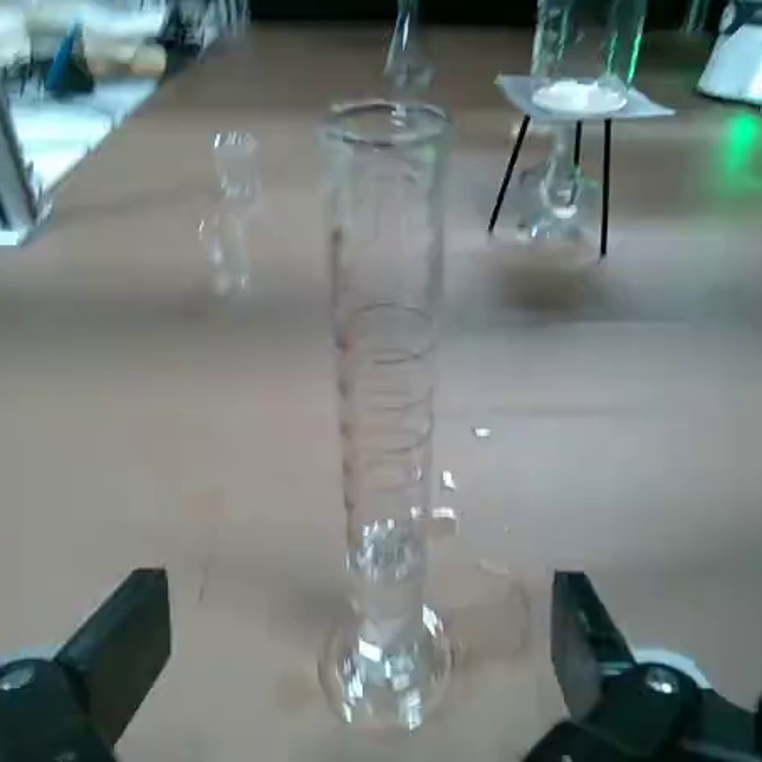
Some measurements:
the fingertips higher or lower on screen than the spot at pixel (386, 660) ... higher
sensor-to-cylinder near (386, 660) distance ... 29 centimeters
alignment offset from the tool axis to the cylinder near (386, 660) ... right: 0 centimeters, down: 10 centimeters
